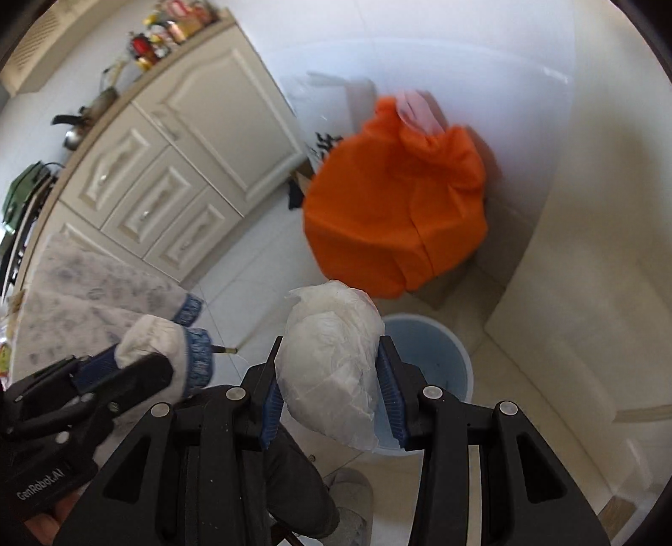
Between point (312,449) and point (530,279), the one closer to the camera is point (530,279).
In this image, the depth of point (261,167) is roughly 92.6 centimetres.
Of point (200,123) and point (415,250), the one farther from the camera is point (200,123).
